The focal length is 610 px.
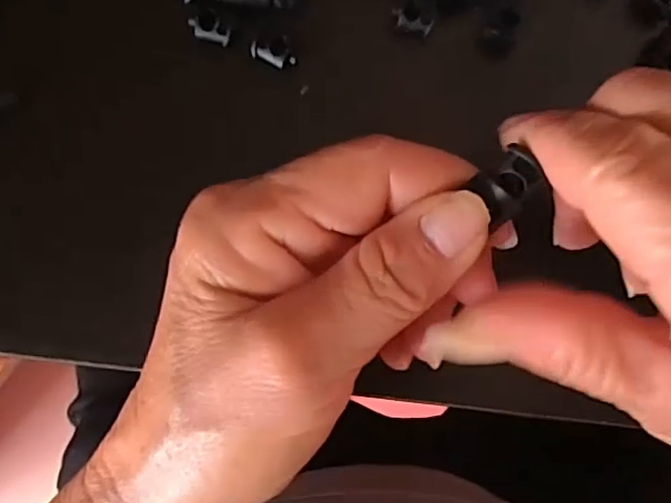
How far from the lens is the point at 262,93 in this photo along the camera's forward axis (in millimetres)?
227

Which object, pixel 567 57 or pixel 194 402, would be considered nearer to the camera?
pixel 194 402

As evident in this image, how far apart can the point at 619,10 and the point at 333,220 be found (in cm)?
14.8

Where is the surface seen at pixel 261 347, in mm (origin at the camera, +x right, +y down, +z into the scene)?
(-16, 21, 135)

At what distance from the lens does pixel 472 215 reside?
0.470 feet

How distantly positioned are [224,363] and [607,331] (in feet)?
0.280

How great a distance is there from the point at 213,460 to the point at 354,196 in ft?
0.226

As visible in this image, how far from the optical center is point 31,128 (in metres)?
0.261

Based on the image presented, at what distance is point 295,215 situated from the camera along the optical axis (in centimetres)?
14.6

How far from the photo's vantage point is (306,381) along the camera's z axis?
0.136 metres

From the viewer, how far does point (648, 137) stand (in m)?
0.122

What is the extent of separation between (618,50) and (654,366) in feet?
0.451

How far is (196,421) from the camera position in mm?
141

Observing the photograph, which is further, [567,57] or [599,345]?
[567,57]

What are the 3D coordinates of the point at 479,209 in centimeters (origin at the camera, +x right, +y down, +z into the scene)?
(3.5, -1.0, 14.3)

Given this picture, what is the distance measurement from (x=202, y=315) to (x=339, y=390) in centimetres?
3.6

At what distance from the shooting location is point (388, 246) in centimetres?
14.3

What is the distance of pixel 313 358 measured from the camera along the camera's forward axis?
0.445 ft

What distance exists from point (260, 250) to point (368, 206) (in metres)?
0.028

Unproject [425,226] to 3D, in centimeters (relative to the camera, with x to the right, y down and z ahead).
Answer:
(2.2, -0.6, 14.5)
